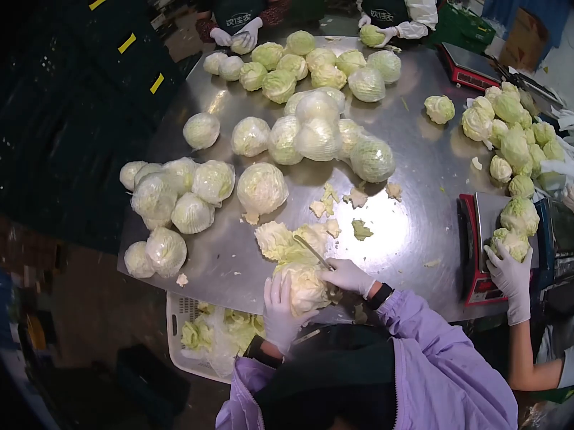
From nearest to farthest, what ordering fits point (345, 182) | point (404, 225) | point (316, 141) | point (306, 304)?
point (306, 304), point (316, 141), point (404, 225), point (345, 182)

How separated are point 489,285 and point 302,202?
0.608 metres

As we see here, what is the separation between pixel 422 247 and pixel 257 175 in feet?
1.568

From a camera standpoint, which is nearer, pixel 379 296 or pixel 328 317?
pixel 379 296

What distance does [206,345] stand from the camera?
34.42 inches

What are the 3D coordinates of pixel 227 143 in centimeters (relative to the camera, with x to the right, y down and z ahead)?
(-22.2, -26.1, 76.7)

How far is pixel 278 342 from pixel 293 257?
228 millimetres

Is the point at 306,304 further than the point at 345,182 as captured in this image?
No

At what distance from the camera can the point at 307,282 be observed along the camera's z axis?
44.6cm

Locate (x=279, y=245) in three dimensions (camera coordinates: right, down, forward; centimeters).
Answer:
(-2.0, 8.4, 59.9)

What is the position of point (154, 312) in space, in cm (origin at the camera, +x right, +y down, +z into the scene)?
(-116.9, 84.2, 152.7)

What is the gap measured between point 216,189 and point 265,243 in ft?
0.654

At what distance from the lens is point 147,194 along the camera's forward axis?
0.486 metres

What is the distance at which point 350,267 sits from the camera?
16.85 inches

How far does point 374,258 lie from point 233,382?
449 millimetres

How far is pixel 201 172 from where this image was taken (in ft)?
1.885

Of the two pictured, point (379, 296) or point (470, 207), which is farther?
point (470, 207)

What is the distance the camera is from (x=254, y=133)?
610 mm

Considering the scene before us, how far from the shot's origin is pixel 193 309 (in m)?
1.028

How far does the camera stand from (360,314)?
496 millimetres

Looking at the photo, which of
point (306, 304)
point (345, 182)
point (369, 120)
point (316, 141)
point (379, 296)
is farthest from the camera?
point (369, 120)

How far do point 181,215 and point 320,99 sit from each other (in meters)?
0.496

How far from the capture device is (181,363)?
789mm
